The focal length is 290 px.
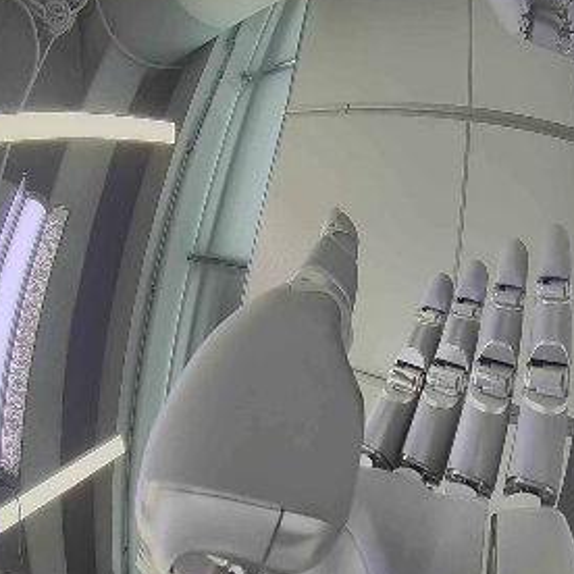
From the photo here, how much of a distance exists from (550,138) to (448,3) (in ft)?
2.608

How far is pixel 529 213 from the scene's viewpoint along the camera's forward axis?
2.535ft

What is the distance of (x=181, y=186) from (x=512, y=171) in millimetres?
2023

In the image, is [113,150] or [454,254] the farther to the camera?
[113,150]

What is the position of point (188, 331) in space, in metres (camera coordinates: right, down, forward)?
(-0.768, 0.267, 2.112)

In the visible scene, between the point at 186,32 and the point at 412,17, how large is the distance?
158.3 centimetres

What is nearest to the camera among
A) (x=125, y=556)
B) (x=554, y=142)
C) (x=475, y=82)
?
(x=554, y=142)

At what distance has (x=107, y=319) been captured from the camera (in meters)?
2.018

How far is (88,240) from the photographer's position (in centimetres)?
191.8

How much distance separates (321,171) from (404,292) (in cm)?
60.7

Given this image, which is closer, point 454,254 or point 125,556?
point 454,254

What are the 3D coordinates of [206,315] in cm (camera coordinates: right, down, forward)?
(-58.6, 15.8, 201.8)

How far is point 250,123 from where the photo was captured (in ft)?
6.503

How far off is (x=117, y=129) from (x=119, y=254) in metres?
0.873

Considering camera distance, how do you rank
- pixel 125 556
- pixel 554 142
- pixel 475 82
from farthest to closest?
pixel 125 556, pixel 475 82, pixel 554 142

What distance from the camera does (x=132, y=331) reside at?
1863 millimetres

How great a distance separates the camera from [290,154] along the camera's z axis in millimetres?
1399

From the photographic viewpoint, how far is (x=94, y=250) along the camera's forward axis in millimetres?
1952

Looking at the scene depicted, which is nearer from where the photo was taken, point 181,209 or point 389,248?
point 389,248

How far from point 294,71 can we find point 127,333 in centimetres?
174.0

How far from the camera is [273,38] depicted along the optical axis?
202.5 centimetres

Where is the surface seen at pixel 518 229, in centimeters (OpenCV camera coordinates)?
(84.0, -18.5, 78.9)

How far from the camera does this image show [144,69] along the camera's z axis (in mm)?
2033
